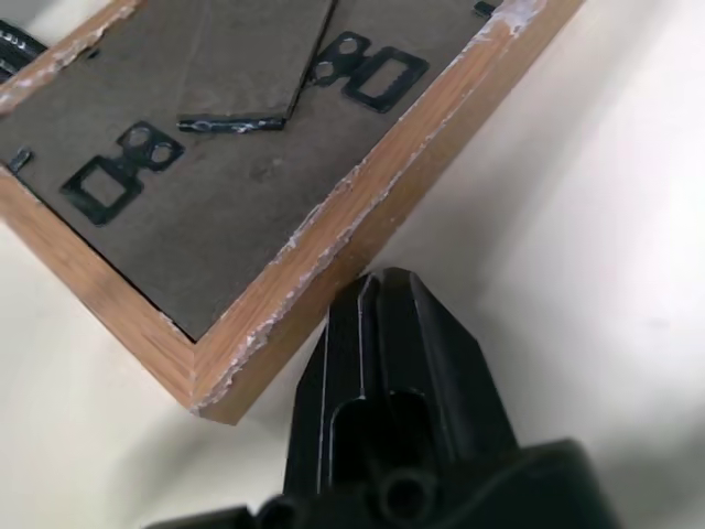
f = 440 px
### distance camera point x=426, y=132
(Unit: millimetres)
about 95 mm

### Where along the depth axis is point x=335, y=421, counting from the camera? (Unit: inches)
about 2.5 in

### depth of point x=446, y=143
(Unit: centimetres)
about 10.3 cm

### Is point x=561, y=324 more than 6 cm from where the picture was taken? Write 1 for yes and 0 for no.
1

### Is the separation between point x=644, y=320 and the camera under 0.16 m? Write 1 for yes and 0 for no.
1

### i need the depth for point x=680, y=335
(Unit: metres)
about 0.093 m

